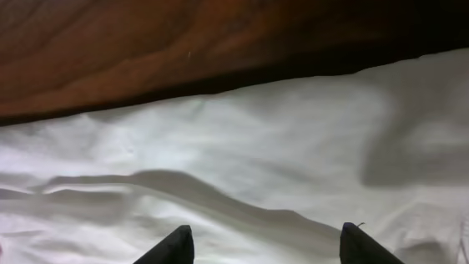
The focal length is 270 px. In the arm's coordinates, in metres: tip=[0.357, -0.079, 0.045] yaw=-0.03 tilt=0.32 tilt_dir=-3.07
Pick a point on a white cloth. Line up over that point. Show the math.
White cloth: pixel (264, 163)
Spot straight below the gripper: (297, 170)
Error right in the image ~ -0.018 m
Error up in the image ~ 0.000 m
Image right, in the arm's axes = (cos(yaw), sin(yaw)) = (cos(-0.03), sin(-0.03)) = (1.000, -0.030)
Image up, in the arm's axes = (-sin(yaw), cos(yaw)) = (0.030, 1.000)
Move = error right * image right + error up * image up = -0.018 * (1.000, -0.030) + 0.000 * (0.030, 1.000) = (-0.018, 0.001) m
Goal = tip + move = (0.357, -0.079) + (-0.018, 0.001) = (0.339, -0.078) m
Distance to move = sqrt((-0.018)**2 + 0.001**2) = 0.018 m
Already lined up (within 0.02 m)? 0.018 < 0.02, so yes
